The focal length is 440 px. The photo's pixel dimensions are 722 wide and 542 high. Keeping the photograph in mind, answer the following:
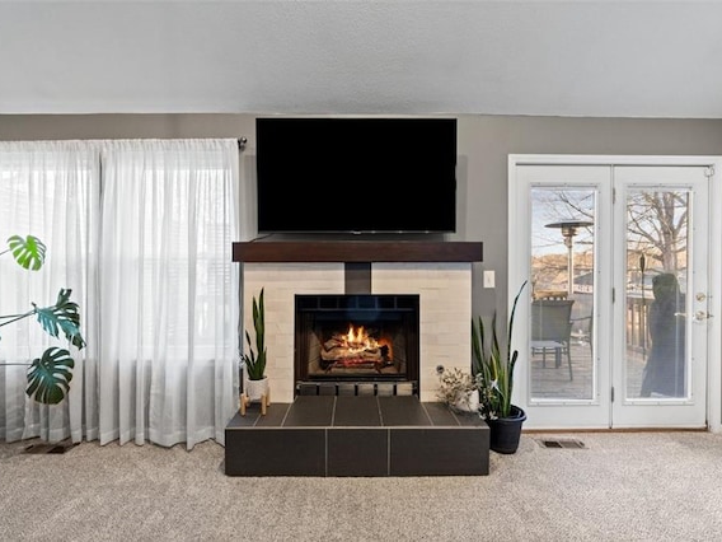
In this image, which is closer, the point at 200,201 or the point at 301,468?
the point at 301,468

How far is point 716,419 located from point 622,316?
0.98m

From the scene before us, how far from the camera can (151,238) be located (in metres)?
2.91

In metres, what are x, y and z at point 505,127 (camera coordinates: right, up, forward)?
(1.02, 1.01, 3.09)

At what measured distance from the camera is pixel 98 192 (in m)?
2.93

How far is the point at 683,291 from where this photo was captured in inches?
125

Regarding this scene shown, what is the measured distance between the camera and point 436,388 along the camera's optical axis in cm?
293

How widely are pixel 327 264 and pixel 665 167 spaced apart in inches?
98.4

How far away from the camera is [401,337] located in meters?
3.09

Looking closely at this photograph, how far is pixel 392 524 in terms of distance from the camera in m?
2.01

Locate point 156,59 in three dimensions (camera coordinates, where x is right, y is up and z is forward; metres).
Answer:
(-1.24, 1.28, 2.64)

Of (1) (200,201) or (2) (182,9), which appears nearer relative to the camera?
(2) (182,9)

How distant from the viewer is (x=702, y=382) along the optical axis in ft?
10.4

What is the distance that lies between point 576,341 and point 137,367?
3.05 meters

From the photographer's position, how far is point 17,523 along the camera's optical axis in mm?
2022

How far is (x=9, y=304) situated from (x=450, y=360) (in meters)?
3.00

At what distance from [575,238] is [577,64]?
3.76 feet

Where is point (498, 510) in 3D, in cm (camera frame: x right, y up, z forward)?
(67, -116, 212)

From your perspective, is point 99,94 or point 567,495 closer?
point 567,495

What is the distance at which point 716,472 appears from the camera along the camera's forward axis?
2.54 meters

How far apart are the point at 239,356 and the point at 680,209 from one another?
3.29 metres
